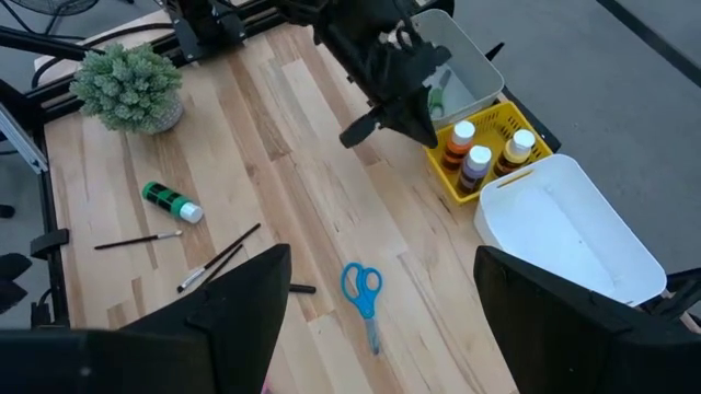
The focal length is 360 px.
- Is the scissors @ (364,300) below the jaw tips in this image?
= yes
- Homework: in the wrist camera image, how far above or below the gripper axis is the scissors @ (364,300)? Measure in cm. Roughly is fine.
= down: 25
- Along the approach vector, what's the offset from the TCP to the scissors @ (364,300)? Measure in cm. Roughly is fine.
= 31
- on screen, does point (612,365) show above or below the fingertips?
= below
